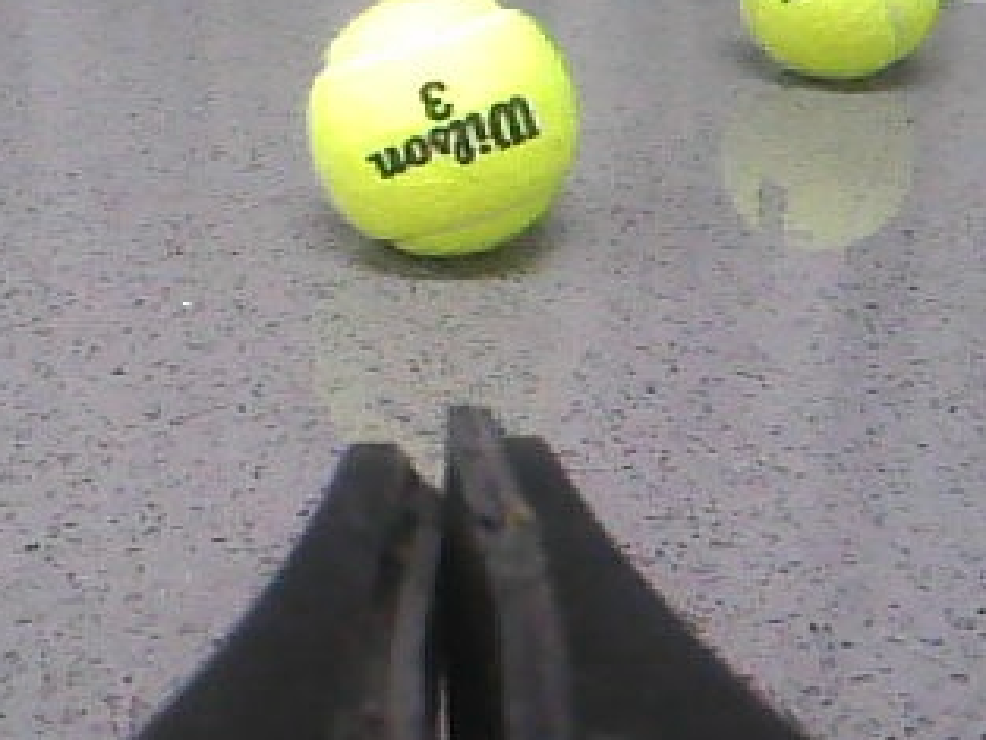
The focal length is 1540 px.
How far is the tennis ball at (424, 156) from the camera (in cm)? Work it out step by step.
Physical span ≈ 6.5 cm
Edge pixels: (382, 242), (500, 5)
Apparent span = sqrt((500 - 382)^2 + (242 - 5)^2) = 265 px
Depth = focal length * physical span / apparent span = 1540 * 6.5 / 265 = 37.8 cm
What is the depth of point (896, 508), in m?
0.29
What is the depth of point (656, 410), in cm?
32.5
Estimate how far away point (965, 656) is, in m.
0.25
